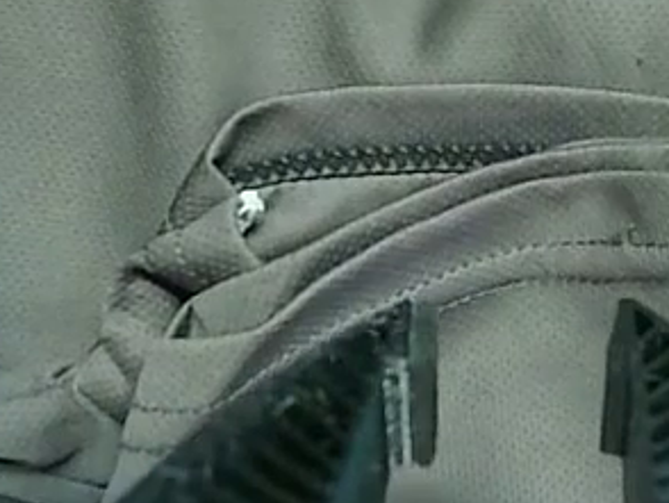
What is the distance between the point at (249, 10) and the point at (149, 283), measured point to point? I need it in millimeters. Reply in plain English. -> A string stretched from the point at (249, 10) to the point at (149, 283) would measure 49 millimeters.
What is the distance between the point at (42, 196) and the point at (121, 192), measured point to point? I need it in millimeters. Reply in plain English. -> A string stretched from the point at (42, 196) to the point at (121, 192) would measure 15 millimeters.
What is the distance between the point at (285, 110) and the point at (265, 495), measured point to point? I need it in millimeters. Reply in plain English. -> A string stretched from the point at (285, 110) to the point at (265, 495) would measure 87 millimeters.
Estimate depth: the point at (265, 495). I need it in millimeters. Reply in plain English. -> In this image, the depth of the point at (265, 495) is roughly 98 millimeters.
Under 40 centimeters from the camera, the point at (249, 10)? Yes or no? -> Yes
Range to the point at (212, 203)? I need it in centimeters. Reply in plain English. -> The point at (212, 203) lies at roughly 17.7 centimeters from the camera.
